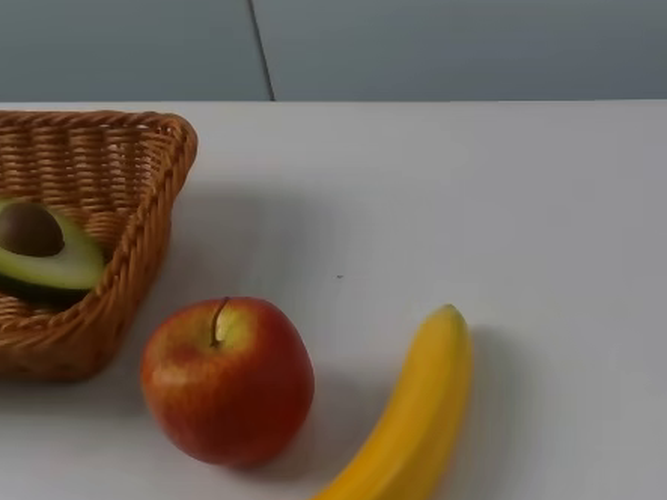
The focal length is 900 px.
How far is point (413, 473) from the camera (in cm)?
41.1
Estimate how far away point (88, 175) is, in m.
0.573
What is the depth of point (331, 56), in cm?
75.8
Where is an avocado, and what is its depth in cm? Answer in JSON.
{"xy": [30, 250], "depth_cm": 48.2}
